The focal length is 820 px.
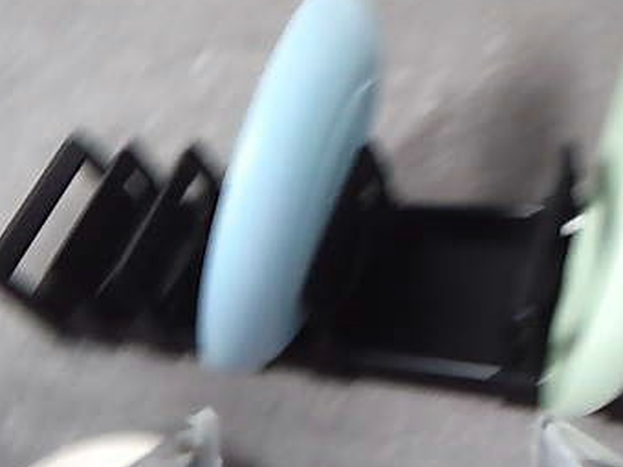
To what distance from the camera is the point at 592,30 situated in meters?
0.536

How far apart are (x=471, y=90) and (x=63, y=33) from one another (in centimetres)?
45.2

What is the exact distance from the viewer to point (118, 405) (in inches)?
19.73

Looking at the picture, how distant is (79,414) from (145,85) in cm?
30.7

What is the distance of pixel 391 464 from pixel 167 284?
18.3 cm

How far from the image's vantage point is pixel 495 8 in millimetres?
589

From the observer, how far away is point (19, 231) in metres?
0.513

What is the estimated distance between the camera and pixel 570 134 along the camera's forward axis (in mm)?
489

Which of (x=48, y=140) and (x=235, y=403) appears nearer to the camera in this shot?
(x=235, y=403)

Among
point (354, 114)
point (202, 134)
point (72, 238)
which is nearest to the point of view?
point (354, 114)

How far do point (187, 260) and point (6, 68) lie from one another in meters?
0.414

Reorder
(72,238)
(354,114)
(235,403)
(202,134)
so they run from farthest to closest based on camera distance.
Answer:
1. (202,134)
2. (72,238)
3. (235,403)
4. (354,114)

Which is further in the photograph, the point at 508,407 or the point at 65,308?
the point at 65,308

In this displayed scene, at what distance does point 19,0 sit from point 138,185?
0.456m

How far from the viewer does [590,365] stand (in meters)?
0.262

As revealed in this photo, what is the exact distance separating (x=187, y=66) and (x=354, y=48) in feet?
1.228

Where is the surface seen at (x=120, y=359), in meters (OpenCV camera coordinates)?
(-0.119, 0.080, 0.525)

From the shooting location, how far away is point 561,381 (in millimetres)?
287

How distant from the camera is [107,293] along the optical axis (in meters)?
0.526

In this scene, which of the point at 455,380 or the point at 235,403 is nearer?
the point at 455,380

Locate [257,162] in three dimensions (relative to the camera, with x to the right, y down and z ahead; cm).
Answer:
(-2.0, -2.6, 31.0)

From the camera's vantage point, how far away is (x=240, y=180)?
311mm

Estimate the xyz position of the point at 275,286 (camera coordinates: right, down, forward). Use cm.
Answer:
(-1.5, 2.2, 34.5)
